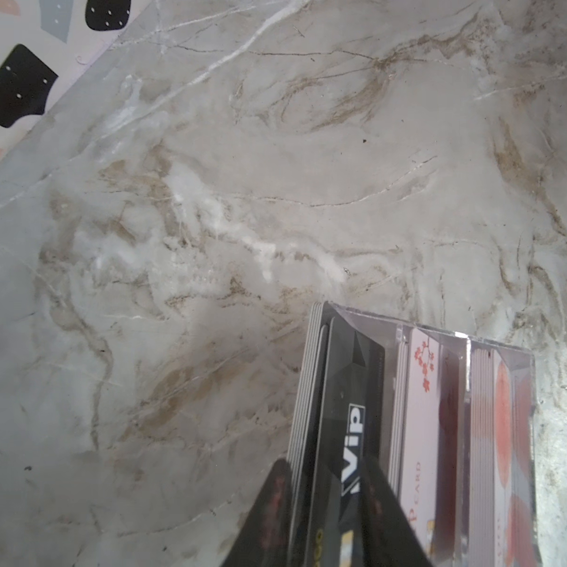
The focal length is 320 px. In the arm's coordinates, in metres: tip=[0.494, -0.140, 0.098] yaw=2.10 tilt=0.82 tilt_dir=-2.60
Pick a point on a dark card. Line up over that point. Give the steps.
Dark card: at (351, 422)
Going straight down, the gripper lands at: (323, 480)
Gap right in the image ≈ 0.010 m
Gap up in the image ≈ 0.016 m
Image right, in the arm's axes = (cos(yaw), sin(yaw)) = (cos(2.10), sin(2.10)) = (-0.505, 0.863)
Image up, in the arm's axes = (-sin(yaw), cos(yaw)) = (-0.863, -0.505)
Move = gap right × image right + gap up × image up = 0.010 × (-0.505, 0.863) + 0.016 × (-0.863, -0.505) = (-0.019, 0.001) m
Goal = tip + move = (0.494, -0.140) + (-0.019, 0.001) = (0.475, -0.139) m
Distance to move = √((-0.019)² + 0.001²) = 0.019 m
Already lined up (within 0.02 m)? 0.019 < 0.02, so yes
